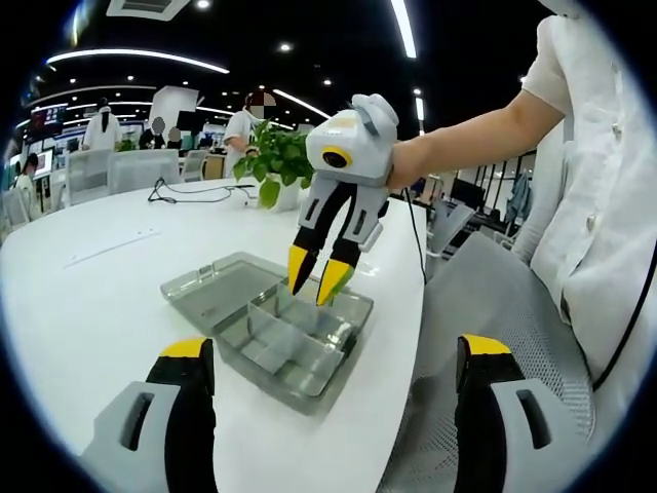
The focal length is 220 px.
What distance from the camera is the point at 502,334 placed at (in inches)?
6.72

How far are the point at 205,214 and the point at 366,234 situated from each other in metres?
0.555

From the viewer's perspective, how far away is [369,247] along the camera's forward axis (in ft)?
0.656

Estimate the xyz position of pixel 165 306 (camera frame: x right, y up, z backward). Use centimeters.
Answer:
(-22.4, -8.2, -21.6)

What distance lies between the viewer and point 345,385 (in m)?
0.189

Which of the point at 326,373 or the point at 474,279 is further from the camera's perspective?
the point at 474,279

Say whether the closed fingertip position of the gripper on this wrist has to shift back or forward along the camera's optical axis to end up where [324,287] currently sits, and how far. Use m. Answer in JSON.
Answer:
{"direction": "forward", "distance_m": 0.081}

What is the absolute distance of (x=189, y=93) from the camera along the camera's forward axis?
3411mm

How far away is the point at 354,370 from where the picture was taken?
8.26 inches

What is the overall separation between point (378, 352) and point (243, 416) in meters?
0.173

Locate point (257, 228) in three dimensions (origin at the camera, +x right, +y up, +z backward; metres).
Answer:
(-0.197, 0.043, -0.536)

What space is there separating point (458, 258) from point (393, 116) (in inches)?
12.82

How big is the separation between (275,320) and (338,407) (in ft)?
0.346

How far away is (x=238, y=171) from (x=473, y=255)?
26.38 inches

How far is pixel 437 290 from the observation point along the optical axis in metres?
0.370

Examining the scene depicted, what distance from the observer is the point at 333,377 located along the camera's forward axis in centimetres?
15.7

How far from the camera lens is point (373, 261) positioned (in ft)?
1.611

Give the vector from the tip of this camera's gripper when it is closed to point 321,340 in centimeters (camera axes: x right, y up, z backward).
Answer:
(-1.7, -5.7, -12.8)

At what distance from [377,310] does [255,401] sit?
0.227m

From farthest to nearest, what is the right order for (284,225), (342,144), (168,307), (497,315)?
(284,225), (168,307), (497,315), (342,144)

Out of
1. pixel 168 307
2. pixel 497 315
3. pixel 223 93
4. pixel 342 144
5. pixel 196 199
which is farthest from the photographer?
pixel 223 93

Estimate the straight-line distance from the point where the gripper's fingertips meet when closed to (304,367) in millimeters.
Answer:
114

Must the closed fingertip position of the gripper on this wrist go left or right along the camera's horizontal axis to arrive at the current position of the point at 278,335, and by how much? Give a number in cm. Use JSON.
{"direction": "left", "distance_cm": 5.8}

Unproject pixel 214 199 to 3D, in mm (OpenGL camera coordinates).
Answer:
(-453, 172, -721)

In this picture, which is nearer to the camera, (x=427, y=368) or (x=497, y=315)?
(x=497, y=315)

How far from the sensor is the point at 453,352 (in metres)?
0.215

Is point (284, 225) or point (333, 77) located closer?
point (284, 225)
